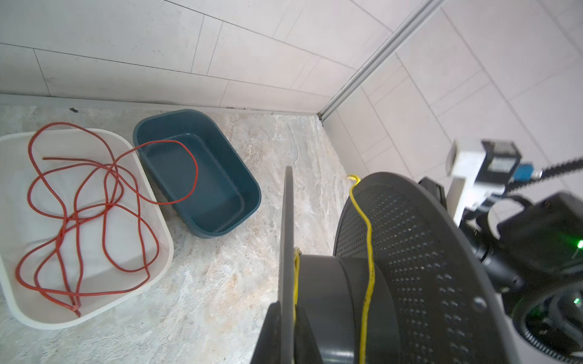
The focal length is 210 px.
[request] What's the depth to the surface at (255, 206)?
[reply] 43.2 cm
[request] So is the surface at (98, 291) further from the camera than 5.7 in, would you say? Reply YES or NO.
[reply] YES
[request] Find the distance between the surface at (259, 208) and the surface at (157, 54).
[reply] 36.0 cm
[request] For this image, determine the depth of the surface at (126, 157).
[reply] 33.2 cm
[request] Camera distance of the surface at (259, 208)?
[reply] 50.7 cm
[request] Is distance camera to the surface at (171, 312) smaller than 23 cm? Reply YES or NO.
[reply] NO
